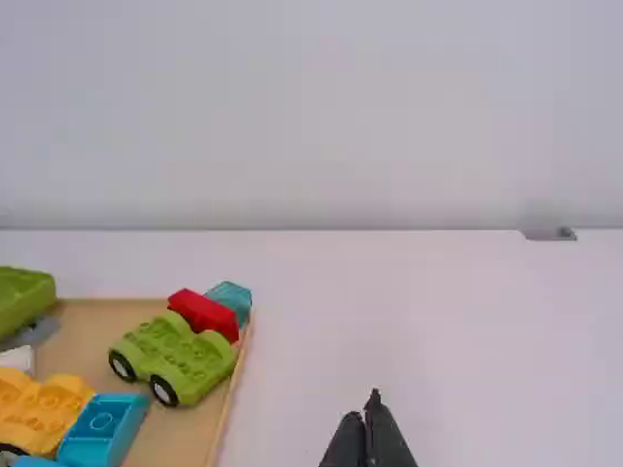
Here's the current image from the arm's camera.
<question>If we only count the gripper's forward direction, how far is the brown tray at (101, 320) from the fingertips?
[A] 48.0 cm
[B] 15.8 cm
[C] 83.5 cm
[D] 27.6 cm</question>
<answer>[D] 27.6 cm</answer>
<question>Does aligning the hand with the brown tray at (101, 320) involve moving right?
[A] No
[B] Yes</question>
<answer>[A] No</answer>
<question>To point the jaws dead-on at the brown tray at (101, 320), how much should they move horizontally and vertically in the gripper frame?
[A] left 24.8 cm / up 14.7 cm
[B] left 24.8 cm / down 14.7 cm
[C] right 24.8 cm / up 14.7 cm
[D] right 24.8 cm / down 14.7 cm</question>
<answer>[B] left 24.8 cm / down 14.7 cm</answer>
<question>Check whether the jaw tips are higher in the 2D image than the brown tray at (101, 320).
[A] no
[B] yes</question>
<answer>[A] no</answer>
